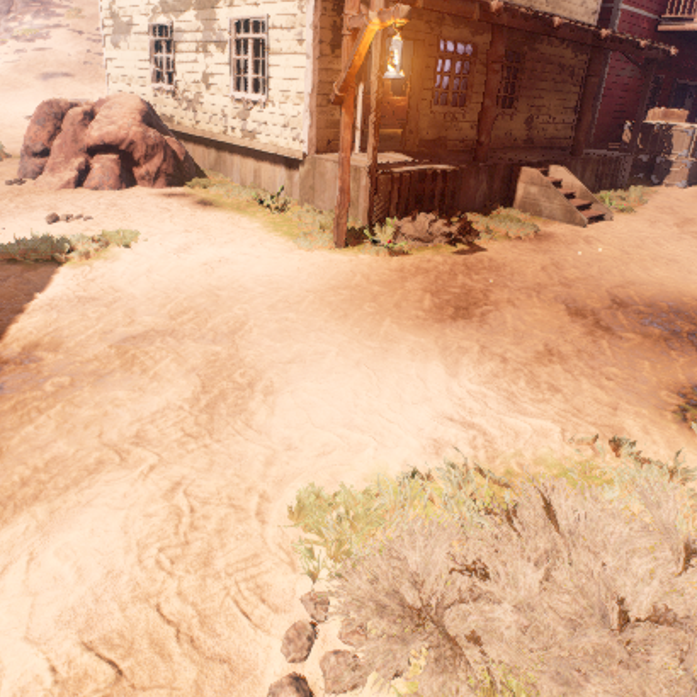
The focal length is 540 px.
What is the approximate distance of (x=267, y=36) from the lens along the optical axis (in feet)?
32.1

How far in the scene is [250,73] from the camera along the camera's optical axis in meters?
10.6

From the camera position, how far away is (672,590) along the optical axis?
2764mm

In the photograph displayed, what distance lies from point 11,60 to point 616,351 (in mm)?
28689

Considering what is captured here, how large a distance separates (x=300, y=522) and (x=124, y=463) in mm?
1210

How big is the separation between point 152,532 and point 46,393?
1757 mm

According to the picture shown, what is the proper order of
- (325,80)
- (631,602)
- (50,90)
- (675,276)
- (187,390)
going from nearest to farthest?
(631,602), (187,390), (675,276), (325,80), (50,90)

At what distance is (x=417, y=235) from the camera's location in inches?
298

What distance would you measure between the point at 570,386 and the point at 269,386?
8.33 ft

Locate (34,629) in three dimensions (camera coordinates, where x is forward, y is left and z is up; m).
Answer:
(2.44, 1.32, -1.18)

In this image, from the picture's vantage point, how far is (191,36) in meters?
11.8

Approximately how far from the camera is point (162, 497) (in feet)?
10.5

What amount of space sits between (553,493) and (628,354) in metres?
3.23

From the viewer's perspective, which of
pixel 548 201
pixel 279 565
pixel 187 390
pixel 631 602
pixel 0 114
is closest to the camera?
pixel 631 602

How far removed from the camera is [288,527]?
306cm

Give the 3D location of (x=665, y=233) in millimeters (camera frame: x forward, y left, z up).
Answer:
(10315, -6169, 2249)

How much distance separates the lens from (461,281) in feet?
22.9

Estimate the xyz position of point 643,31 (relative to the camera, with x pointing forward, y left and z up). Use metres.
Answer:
(16.65, -9.59, 10.31)

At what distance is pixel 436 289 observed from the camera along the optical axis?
663 cm

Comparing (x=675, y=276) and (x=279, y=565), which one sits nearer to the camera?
(x=279, y=565)

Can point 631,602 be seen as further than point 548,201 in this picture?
No

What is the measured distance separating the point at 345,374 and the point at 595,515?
2278mm

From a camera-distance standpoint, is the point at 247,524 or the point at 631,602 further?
the point at 247,524
